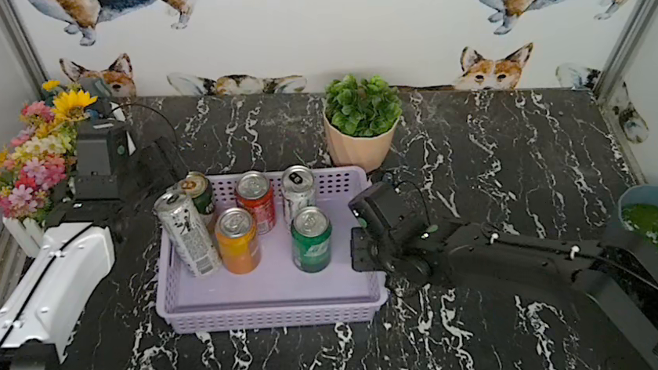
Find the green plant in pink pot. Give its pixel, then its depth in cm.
(361, 115), 101.9 cm
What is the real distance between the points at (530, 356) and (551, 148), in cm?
43.4
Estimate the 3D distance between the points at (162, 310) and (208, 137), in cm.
41.0
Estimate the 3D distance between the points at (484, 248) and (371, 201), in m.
0.159
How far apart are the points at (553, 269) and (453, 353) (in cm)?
39.8
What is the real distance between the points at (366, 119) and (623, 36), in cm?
56.9
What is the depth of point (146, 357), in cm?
89.0
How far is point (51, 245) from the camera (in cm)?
57.9
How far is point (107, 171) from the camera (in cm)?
67.3
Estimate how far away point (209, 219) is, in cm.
96.3
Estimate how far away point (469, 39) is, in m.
1.176
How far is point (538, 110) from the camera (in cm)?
122.2
